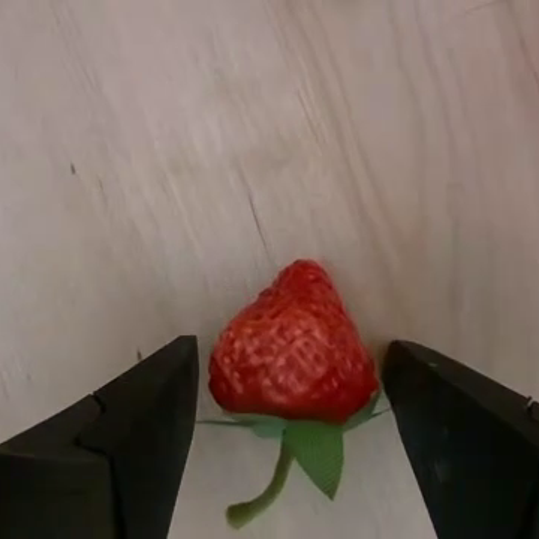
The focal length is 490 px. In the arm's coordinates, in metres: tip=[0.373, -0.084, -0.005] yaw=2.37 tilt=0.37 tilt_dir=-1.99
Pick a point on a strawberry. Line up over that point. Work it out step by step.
Strawberry: at (292, 361)
Where the gripper would land: (299, 358)
Offset right in the picture ≈ 0.000 m
Offset up in the picture ≈ 0.004 m
Picture right, in the arm's axes = (cos(yaw), sin(yaw)) = (cos(2.37), sin(2.37)) = (-0.717, 0.697)
Picture up, in the arm's axes = (-sin(yaw), cos(yaw)) = (-0.697, -0.717)
Move = offset right · picture right + offset up · picture up = 0.000 · (-0.717, 0.697) + 0.004 · (-0.697, -0.717) = (-0.003, -0.003) m
New position = tip + move = (0.373, -0.084) + (-0.003, -0.003) = (0.370, -0.087) m
Length of the move = √((-0.003)² + (-0.003)²) = 0.004 m
Lined up to begin with (within 0.02 m)? 0.004 < 0.02, so yes
